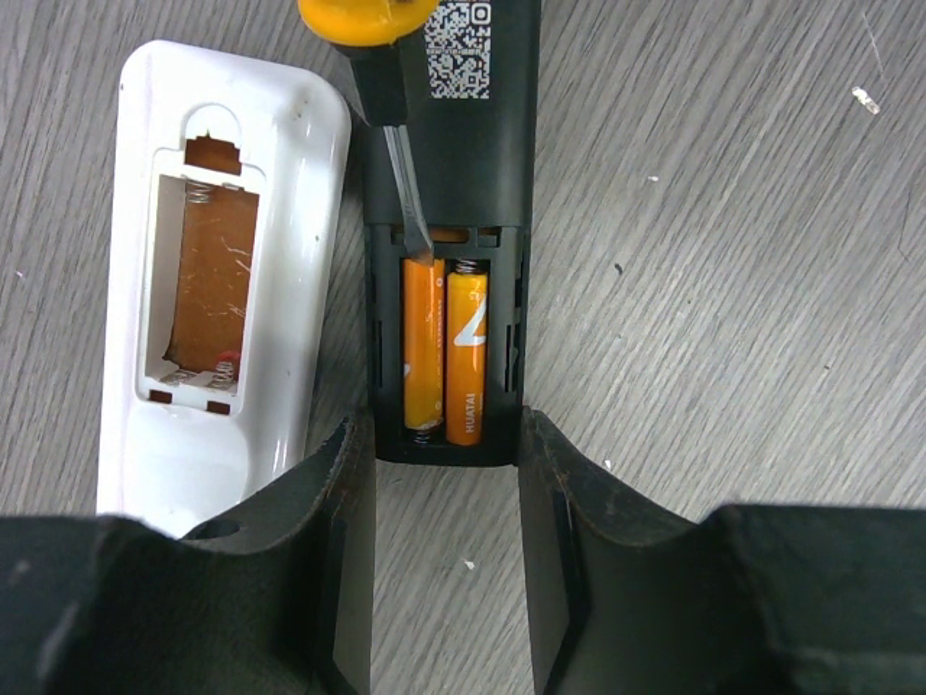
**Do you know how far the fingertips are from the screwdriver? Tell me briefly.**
The separation between the fingertips and the screwdriver measures 10 centimeters.

